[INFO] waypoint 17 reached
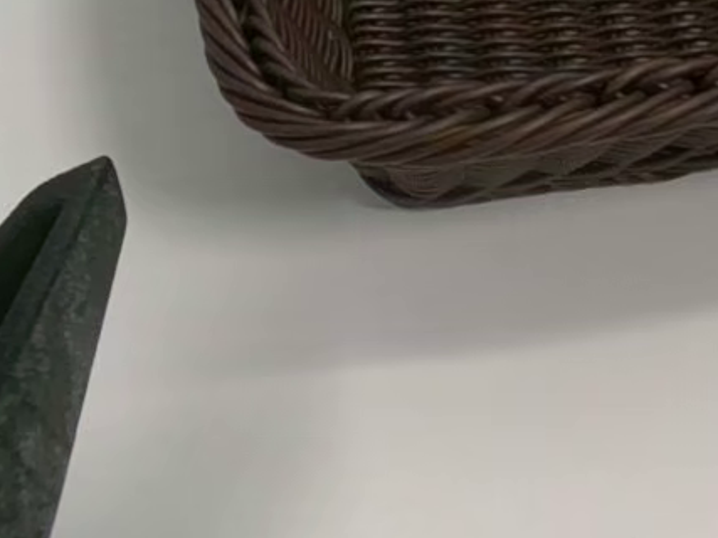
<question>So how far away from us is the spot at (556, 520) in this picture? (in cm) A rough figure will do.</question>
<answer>29</answer>
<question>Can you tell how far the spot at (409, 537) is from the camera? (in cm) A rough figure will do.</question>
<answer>29</answer>
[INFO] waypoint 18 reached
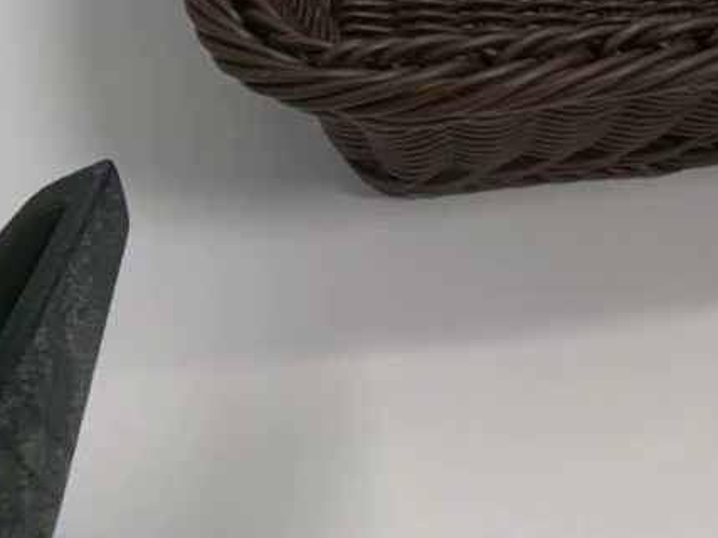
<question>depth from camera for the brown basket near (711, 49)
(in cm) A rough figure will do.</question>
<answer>22</answer>
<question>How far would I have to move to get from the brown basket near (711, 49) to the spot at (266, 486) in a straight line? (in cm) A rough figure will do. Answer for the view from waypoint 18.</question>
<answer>15</answer>
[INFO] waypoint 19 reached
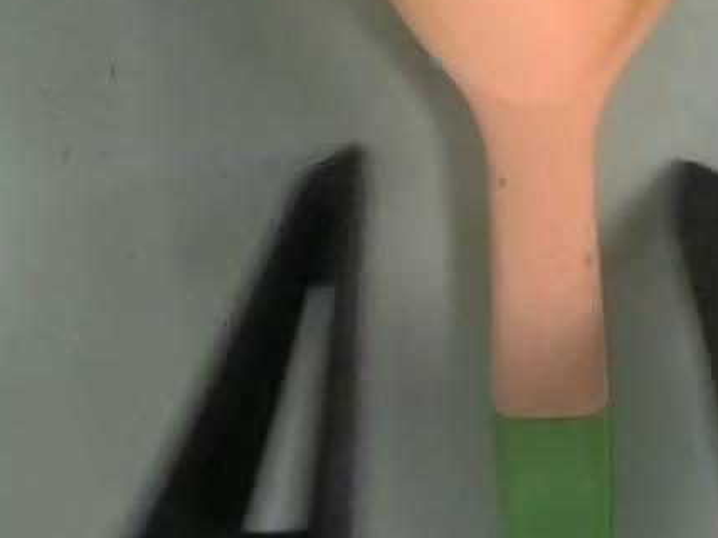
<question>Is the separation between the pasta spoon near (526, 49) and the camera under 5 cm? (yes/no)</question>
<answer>No.</answer>
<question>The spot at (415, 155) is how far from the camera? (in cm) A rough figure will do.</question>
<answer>12</answer>
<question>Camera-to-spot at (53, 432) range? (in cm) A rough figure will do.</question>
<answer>15</answer>
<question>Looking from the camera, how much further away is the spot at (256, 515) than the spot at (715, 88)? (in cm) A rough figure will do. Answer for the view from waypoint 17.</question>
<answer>7</answer>
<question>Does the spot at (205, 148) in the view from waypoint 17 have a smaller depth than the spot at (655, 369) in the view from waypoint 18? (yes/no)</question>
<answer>No.</answer>
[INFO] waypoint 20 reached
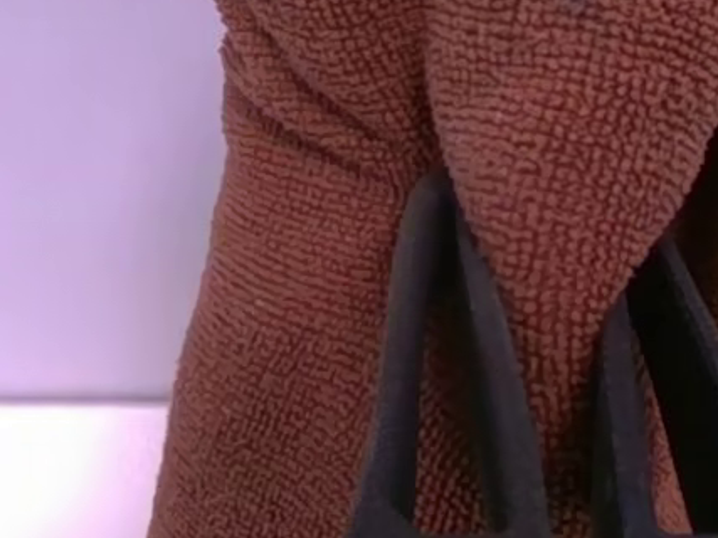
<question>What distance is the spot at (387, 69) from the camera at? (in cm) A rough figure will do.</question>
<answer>12</answer>
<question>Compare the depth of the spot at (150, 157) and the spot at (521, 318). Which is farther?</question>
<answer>spot at (150, 157)</answer>
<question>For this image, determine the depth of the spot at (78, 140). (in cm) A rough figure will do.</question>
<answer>31</answer>
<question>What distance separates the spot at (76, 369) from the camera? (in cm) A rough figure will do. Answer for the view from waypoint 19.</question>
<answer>14</answer>
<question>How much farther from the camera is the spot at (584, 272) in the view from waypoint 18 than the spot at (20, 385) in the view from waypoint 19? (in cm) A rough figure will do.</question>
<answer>17</answer>
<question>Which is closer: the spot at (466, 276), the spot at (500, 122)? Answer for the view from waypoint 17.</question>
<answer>spot at (500, 122)</answer>
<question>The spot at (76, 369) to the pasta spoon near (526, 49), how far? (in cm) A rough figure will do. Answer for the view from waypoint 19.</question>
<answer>7</answer>
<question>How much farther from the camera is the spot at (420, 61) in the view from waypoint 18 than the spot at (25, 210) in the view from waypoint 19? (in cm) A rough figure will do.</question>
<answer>10</answer>
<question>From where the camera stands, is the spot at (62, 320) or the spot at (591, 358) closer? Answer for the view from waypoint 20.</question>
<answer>spot at (591, 358)</answer>
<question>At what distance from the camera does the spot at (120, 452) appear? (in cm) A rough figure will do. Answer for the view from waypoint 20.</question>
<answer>40</answer>
